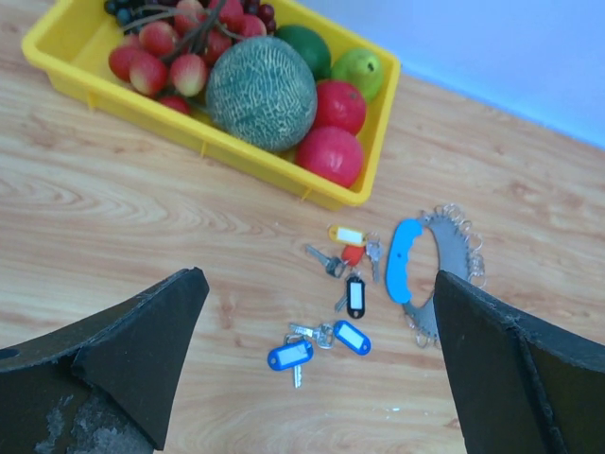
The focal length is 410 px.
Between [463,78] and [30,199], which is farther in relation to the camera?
[463,78]

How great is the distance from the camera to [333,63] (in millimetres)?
566

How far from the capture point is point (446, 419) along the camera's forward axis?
1.474ft

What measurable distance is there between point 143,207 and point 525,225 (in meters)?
0.533

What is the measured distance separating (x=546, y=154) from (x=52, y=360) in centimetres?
78.8

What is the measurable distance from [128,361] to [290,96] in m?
0.353

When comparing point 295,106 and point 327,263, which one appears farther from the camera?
point 327,263

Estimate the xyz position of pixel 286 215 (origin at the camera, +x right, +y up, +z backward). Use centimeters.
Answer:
(-1.8, 1.4, -48.2)

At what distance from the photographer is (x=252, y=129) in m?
0.414

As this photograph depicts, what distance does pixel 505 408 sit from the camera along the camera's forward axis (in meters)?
0.088

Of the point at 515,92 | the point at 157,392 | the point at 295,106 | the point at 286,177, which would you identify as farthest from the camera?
the point at 515,92

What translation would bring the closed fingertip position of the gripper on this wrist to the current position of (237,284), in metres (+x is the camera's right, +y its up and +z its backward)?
(-0.073, -0.041, -0.284)

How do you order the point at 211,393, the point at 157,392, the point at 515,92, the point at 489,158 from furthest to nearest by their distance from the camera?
the point at 515,92 → the point at 489,158 → the point at 211,393 → the point at 157,392

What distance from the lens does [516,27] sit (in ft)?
1.884

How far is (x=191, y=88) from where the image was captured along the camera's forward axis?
0.416 meters

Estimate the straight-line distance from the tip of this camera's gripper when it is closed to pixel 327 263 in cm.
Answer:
32.6

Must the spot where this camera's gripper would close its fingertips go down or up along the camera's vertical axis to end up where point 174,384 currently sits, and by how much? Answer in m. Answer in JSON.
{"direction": "down", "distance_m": 0.030}

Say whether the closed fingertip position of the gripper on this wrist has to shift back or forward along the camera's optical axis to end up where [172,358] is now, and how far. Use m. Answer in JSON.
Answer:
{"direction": "back", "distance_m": 0.028}

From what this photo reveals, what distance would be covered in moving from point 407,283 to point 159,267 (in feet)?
0.947

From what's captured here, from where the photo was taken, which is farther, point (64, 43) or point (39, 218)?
point (64, 43)

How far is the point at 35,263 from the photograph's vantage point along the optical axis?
0.381 metres

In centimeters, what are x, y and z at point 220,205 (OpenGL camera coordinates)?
(-9.1, 2.4, -46.1)

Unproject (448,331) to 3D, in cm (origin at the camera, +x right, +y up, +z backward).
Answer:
(4.7, -3.3, -12.8)

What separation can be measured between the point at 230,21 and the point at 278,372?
1.189 ft

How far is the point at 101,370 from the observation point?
3.21 inches

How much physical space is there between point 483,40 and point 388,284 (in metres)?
0.403

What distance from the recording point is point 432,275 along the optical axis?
1.694 feet
